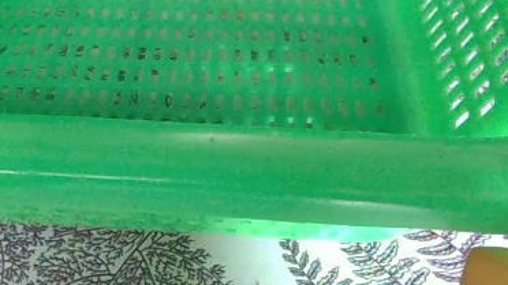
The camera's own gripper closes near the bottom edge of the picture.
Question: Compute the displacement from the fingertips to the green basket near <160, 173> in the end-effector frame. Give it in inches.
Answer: Estimate: 0.2 in to the left, 0.9 in up and 0.1 in back.

